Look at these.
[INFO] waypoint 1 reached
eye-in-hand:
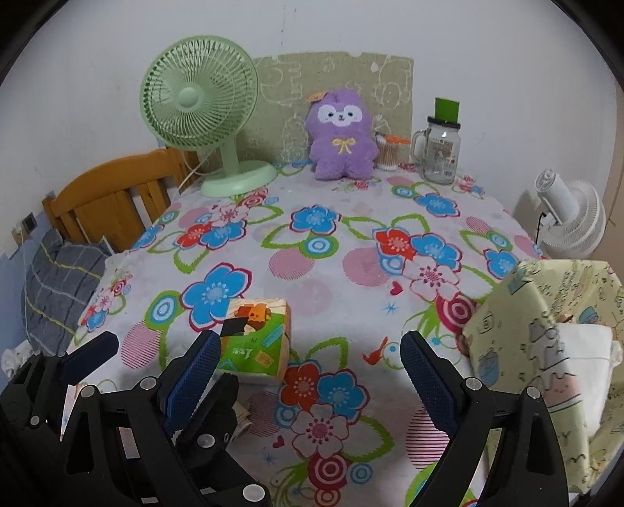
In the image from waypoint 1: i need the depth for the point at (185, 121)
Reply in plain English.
The camera is 30.4 cm from the point at (185, 121).
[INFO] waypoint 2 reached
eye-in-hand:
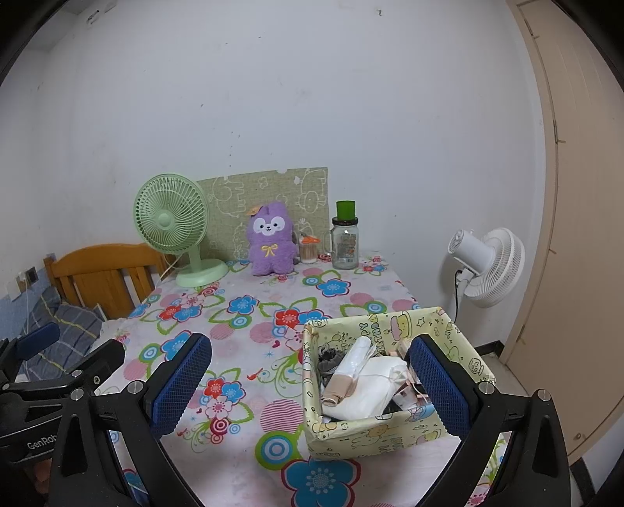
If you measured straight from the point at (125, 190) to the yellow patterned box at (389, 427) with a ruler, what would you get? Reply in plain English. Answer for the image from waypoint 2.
Somewhere around 100.9 cm.
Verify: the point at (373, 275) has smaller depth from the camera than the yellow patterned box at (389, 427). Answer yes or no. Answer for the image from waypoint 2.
no
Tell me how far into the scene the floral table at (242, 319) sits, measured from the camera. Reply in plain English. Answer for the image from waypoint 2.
Close to 48.5 cm.
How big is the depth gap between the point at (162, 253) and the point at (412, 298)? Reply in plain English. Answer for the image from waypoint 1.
I'd say 8.7 cm.
